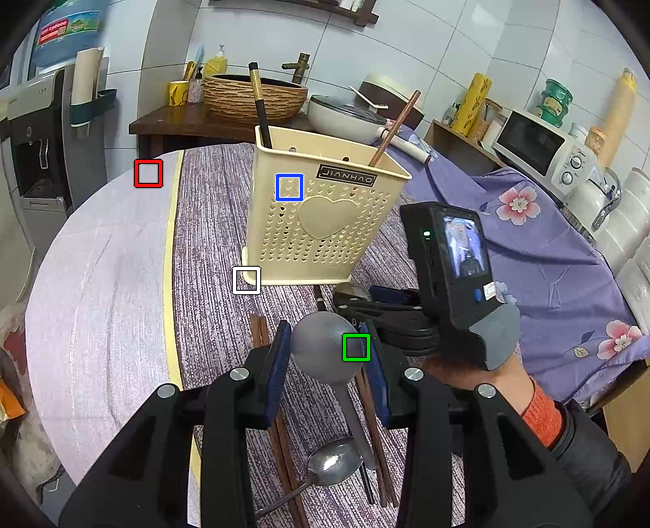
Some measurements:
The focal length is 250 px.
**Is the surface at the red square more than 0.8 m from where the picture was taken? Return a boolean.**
false

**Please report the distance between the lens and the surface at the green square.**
0.116 m

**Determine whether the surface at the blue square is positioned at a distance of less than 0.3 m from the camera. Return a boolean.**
true

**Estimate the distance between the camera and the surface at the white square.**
0.267 m

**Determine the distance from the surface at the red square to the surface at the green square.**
0.457 m

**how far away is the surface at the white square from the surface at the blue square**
0.124 m

